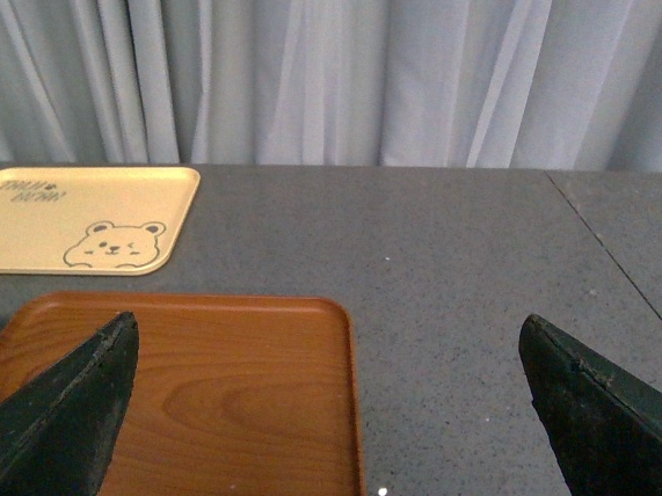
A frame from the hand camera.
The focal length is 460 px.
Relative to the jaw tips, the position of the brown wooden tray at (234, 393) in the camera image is lower.
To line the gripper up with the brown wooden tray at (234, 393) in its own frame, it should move 5 cm left and 23 cm down.
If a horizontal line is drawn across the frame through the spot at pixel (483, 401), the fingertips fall above it.
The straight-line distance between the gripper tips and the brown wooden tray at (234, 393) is 29 cm.
